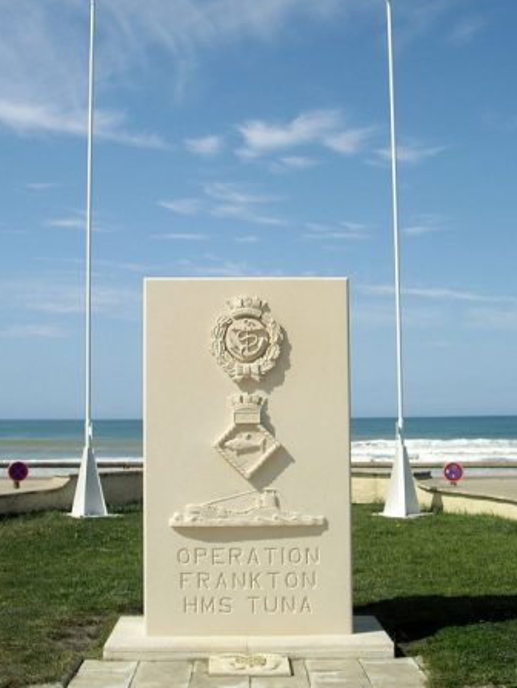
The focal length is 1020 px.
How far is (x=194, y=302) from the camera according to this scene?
7.30 metres

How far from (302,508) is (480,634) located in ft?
5.33

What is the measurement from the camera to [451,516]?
1545 cm

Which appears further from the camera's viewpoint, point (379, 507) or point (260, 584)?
point (379, 507)

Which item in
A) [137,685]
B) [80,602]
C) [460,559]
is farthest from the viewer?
[460,559]

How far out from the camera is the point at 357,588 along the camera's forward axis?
9719mm

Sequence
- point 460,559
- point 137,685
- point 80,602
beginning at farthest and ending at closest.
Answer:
1. point 460,559
2. point 80,602
3. point 137,685

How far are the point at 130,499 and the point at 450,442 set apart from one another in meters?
54.2

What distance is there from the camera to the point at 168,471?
7266mm

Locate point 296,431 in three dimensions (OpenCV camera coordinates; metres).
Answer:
(0.27, 0.62, 7.30)

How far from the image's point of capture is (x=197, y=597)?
23.9ft

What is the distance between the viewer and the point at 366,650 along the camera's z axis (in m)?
7.04

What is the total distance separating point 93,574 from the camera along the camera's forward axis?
10498 mm

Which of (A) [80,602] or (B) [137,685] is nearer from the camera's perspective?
(B) [137,685]

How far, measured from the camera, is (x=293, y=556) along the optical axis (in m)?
7.32

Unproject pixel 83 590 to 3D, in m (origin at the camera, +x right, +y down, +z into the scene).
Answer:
(-1.62, 2.28, 9.55)

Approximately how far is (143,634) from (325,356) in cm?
233

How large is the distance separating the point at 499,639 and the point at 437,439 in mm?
69610

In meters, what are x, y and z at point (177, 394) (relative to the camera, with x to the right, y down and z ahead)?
(-0.57, 0.36, 7.28)

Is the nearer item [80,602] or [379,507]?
[80,602]

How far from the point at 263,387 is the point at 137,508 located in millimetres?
10250

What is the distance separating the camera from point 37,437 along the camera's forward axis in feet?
260

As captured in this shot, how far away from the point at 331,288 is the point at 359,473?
11931mm
